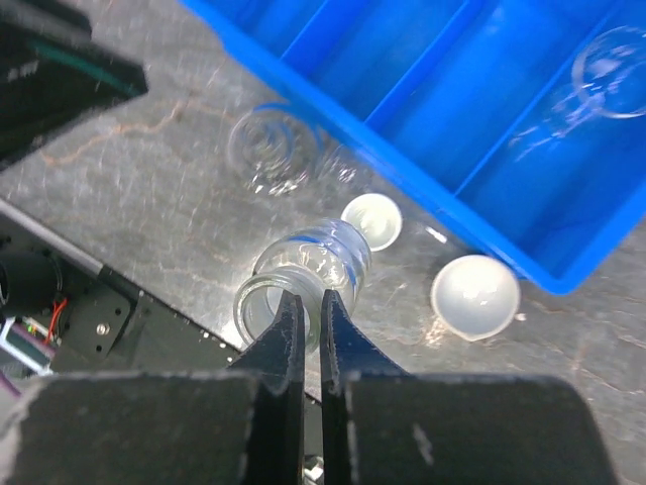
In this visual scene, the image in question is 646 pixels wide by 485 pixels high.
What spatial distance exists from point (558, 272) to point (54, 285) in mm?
421

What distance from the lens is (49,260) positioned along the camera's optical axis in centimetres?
37.7

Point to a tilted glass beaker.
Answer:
(313, 257)

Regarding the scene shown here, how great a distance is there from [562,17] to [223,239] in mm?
337

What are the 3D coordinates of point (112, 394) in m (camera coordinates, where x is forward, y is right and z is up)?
(0.034, -0.018, -0.013)

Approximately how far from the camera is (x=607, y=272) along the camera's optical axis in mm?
313

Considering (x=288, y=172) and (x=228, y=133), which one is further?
(x=228, y=133)

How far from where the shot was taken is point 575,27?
1.018 ft

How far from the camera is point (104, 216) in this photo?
1.261 feet

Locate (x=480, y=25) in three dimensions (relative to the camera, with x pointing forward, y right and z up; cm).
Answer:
(32.8, 13.5, 18.3)

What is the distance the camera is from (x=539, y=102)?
0.32 m

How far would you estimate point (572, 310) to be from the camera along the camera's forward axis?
0.32 meters

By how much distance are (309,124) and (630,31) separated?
0.22 meters

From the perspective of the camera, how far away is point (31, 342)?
0.39 meters

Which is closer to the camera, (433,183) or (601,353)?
(433,183)

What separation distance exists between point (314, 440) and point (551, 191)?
30.9cm

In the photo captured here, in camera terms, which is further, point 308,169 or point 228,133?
point 228,133

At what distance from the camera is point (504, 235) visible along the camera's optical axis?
32.3 cm
